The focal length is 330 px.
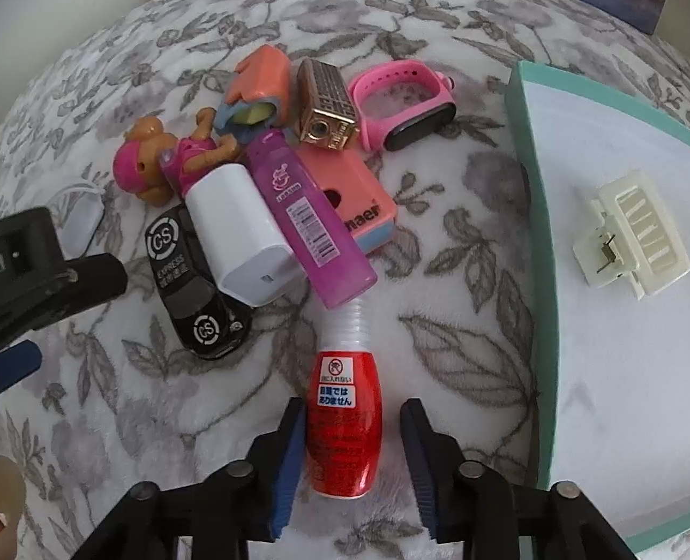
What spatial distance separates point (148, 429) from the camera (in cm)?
12.9

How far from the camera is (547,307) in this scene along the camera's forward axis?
10.2 cm

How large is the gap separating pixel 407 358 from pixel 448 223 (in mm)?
61

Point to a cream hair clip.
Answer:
(632, 235)

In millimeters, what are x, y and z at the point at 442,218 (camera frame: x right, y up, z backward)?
(42, 28, -139)

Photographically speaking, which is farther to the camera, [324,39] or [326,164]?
[324,39]

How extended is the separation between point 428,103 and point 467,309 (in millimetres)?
97

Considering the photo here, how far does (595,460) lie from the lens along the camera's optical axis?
0.321ft

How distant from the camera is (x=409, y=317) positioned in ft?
0.42

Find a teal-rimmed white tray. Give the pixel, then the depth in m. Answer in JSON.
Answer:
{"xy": [538, 243], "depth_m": 0.116}

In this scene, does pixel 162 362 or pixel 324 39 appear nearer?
pixel 162 362

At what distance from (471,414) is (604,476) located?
0.262ft

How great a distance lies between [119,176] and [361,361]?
0.505ft

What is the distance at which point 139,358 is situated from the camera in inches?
5.48

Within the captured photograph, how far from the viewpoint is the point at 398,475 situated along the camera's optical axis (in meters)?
0.11

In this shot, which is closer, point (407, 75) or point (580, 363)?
point (580, 363)

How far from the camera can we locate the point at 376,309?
131 millimetres

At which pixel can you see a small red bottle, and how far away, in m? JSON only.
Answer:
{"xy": [344, 428], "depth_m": 0.103}

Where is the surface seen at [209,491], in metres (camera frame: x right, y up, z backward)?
(-0.033, -0.049, -0.062)

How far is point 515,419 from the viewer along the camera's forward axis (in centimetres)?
11.2
